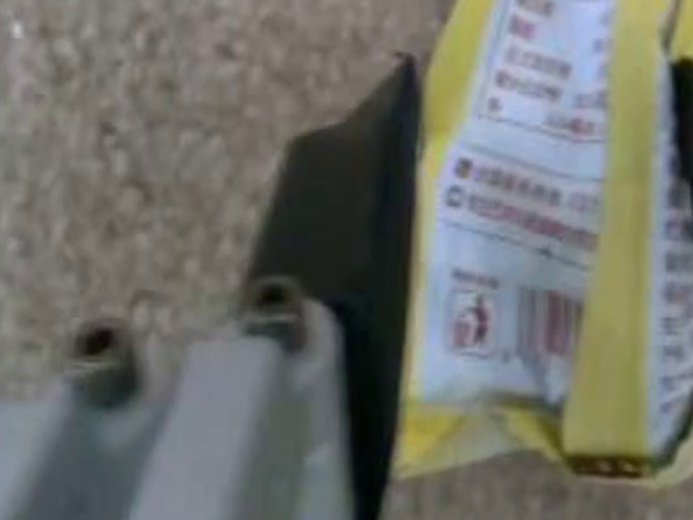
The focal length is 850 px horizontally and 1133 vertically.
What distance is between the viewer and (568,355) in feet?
0.406

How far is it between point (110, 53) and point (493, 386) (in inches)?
3.02

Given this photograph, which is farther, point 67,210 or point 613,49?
point 67,210

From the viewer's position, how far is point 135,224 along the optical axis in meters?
0.147

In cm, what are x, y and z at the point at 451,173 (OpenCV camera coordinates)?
(1.5, -1.0, 12.3)

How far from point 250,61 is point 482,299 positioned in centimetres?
5.2

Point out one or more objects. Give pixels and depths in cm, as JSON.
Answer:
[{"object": "yellow wrapper", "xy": [592, 170], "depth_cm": 11.9}]

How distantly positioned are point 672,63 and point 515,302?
0.035 meters

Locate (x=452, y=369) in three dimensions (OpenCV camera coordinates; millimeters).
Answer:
(16, 12, 125)

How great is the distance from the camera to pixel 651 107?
0.116 m

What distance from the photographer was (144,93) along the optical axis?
0.480 feet

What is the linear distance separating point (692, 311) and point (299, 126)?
6.9 cm

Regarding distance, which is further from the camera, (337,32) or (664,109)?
(337,32)

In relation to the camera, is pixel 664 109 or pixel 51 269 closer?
pixel 664 109

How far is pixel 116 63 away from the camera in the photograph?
14.6cm

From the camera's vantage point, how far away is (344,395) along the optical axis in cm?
8.4

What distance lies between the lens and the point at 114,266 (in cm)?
14.7

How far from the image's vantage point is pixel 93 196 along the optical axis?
147 millimetres
